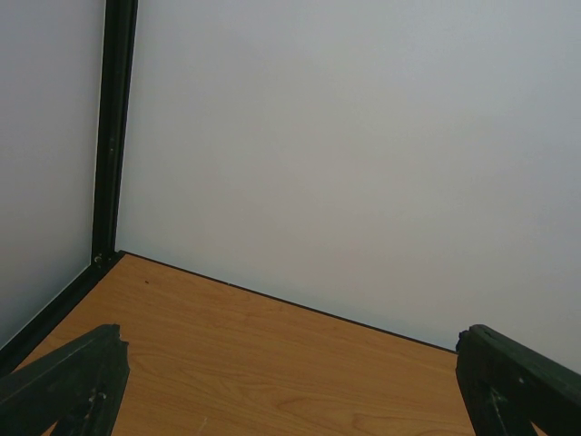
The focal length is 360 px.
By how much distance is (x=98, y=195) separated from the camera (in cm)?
59.0

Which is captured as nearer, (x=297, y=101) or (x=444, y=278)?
(x=297, y=101)

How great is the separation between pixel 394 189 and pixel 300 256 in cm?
19.7

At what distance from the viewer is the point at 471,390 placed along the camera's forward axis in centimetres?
8.7

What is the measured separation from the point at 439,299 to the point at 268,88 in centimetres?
47.5

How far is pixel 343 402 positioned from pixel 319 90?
1.461 feet

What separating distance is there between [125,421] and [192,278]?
270 millimetres

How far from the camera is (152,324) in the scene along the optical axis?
1.693 ft

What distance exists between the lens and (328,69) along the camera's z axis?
0.495 meters

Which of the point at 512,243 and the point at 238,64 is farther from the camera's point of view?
the point at 512,243

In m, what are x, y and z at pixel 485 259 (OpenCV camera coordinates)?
(0.339, 0.069, 0.605)

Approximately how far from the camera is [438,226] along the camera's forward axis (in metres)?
0.586

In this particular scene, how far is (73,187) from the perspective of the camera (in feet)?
1.710

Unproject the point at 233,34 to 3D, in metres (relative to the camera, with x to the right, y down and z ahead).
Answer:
(-0.074, -0.254, 0.486)

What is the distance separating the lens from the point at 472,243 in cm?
59.4

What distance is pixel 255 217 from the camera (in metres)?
0.606

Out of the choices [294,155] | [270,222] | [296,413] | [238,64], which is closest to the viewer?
[296,413]

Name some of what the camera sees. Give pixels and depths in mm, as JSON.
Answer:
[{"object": "back wall", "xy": [363, 163], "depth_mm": 550}]
